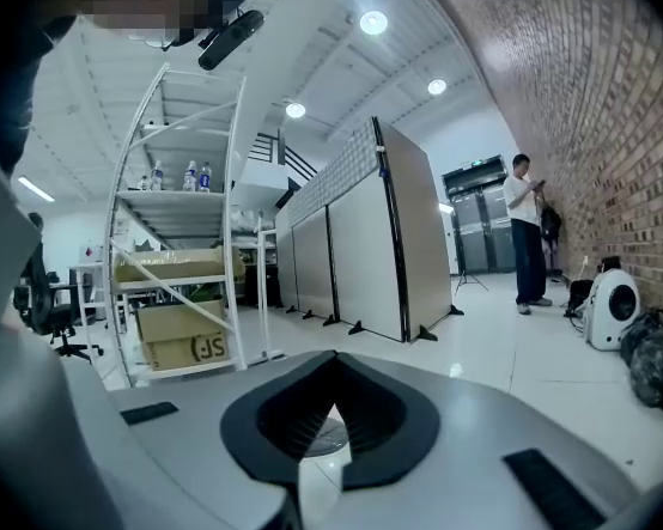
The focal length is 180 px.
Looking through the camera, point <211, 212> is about 0.97 m away.
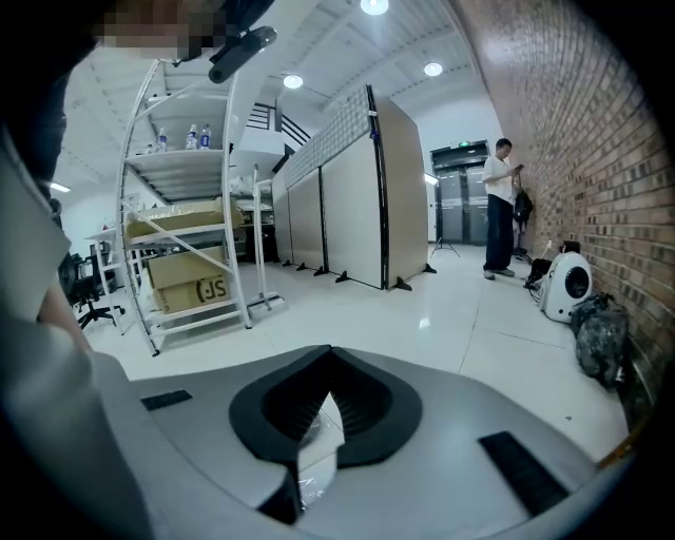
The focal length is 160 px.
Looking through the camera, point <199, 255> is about 0.66 m away.
